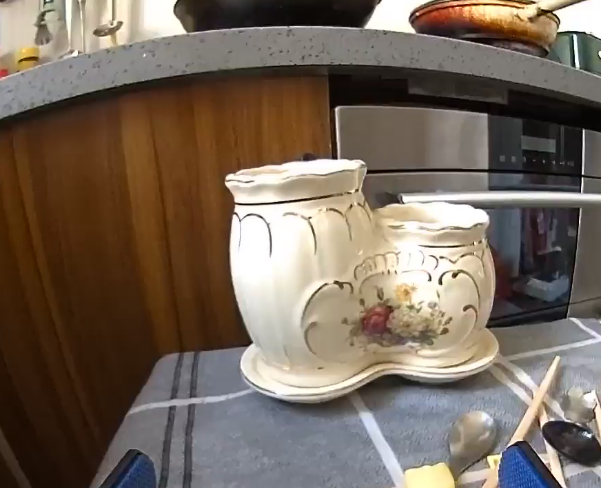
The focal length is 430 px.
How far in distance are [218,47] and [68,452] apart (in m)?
0.50

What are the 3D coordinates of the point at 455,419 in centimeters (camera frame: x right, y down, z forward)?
(9.9, 10.8, 23.9)

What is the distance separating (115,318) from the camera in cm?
43.1

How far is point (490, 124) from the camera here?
492 millimetres

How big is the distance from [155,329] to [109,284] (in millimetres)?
73

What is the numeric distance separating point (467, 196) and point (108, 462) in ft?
1.42

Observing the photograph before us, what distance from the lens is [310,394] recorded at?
245mm

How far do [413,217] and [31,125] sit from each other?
384 mm

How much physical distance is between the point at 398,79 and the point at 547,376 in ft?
1.50

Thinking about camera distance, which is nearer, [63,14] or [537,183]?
[537,183]

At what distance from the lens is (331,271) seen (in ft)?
0.76

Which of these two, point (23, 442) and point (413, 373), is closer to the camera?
point (413, 373)

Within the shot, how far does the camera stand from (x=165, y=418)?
26.4 cm

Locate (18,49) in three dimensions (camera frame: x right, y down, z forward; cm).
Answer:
(-64.7, -49.2, 75.5)

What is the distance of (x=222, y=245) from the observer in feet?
1.46

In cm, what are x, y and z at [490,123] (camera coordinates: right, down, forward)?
(23.5, -16.4, 49.1)

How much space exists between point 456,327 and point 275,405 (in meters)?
0.13

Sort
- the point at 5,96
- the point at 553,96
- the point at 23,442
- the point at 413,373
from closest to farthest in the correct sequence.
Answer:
the point at 413,373 < the point at 5,96 < the point at 23,442 < the point at 553,96

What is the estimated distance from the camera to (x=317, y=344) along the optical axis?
0.24m

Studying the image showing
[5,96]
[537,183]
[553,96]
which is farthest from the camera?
[553,96]

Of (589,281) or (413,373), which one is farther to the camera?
(589,281)

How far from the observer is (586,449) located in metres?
0.17

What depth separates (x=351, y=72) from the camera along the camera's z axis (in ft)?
1.50
